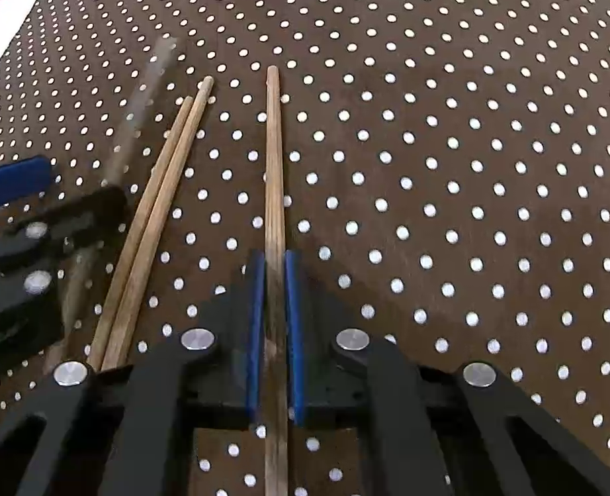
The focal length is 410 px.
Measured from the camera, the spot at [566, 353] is 12 cm away.
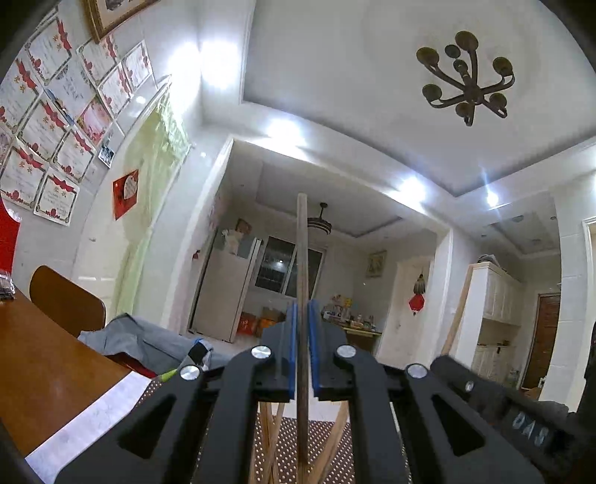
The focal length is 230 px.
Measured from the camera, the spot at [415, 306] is 313 cm away.
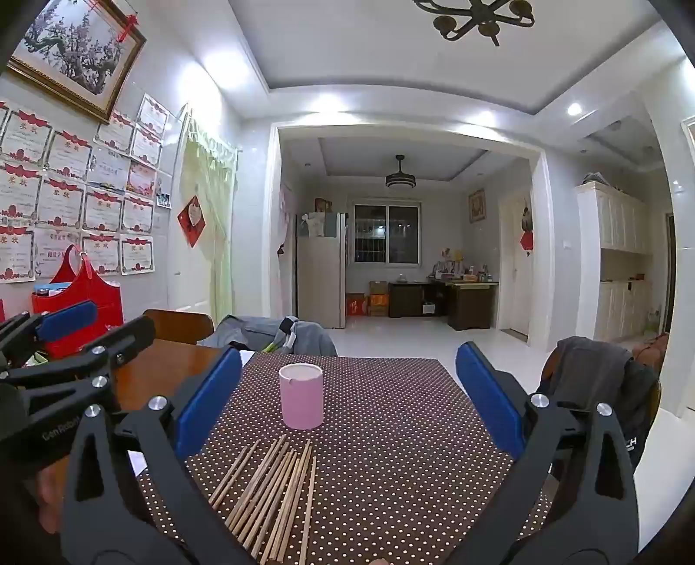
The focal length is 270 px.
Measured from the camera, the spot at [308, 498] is 26 cm away.
